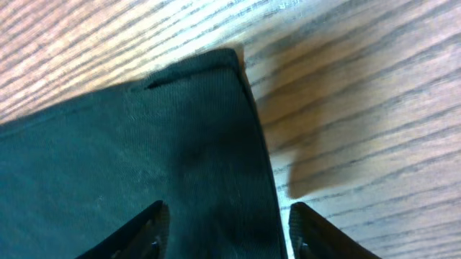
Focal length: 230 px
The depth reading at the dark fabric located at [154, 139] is 11 cm.
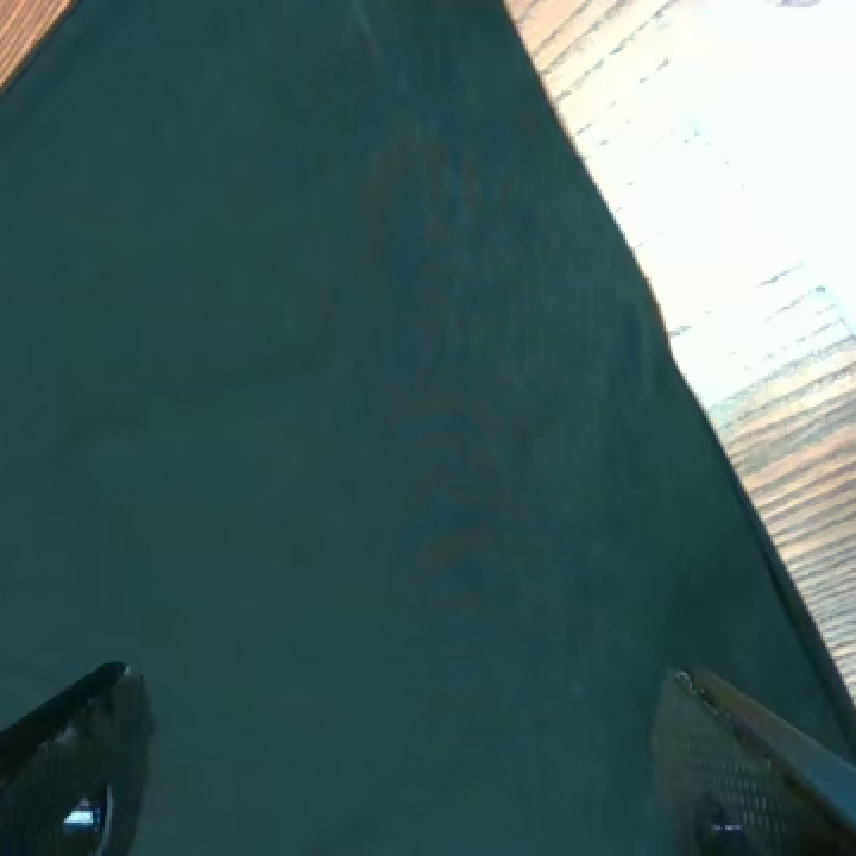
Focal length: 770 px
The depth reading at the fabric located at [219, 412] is 32 cm.
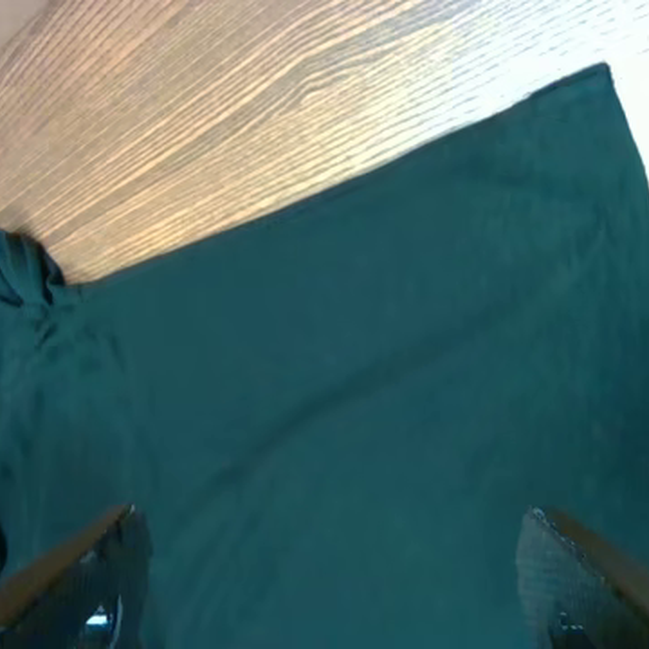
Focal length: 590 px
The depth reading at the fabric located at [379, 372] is 34 cm.
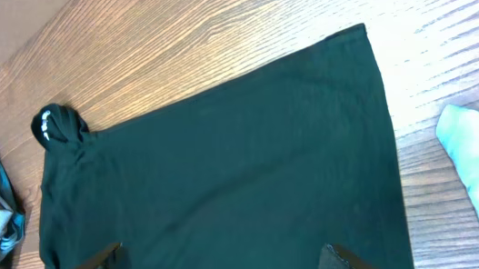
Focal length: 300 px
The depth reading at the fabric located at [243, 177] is 34 cm.
